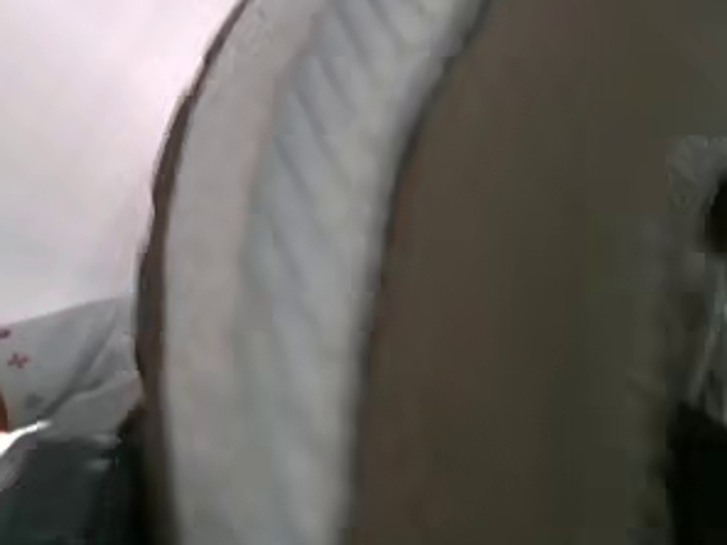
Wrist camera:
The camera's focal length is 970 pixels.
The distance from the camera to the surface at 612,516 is 0.068 meters.
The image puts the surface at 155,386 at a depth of 0.070 meters.
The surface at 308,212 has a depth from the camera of 0.069 meters.
